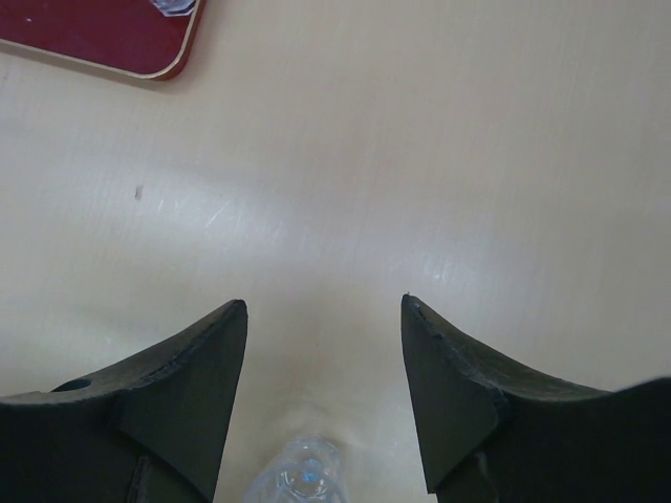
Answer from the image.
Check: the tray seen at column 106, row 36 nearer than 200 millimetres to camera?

No.

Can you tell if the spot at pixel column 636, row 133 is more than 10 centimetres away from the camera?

Yes.

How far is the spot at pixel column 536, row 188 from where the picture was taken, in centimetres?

29.8 centimetres.

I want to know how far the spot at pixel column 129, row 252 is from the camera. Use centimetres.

Maybe 31.6 centimetres.

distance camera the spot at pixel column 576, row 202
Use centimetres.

29.5 centimetres, roughly.

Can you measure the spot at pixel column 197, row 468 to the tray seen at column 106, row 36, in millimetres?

Close to 355 millimetres.

